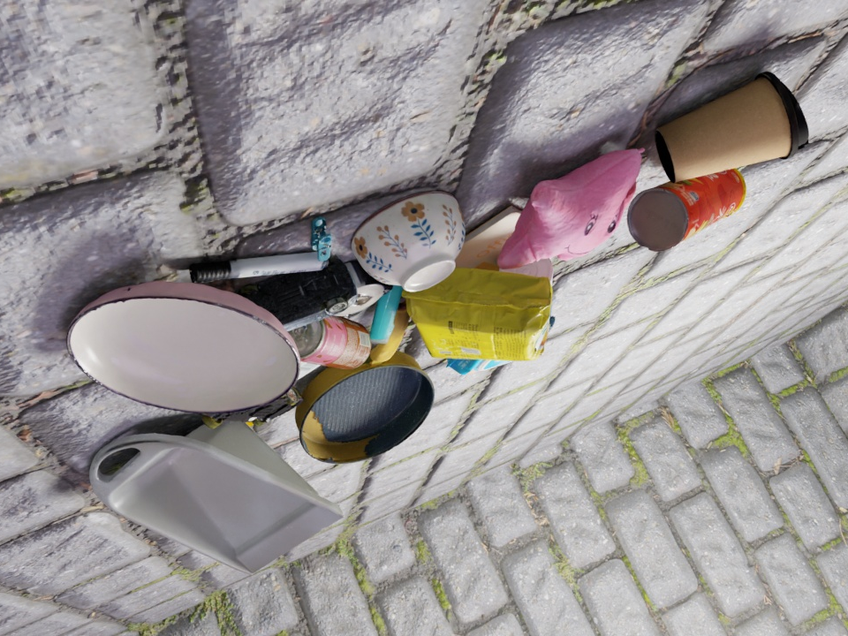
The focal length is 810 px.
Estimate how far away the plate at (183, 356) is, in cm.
71.0
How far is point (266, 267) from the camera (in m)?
0.713
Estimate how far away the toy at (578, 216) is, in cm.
84.9
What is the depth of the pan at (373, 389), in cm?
106.5
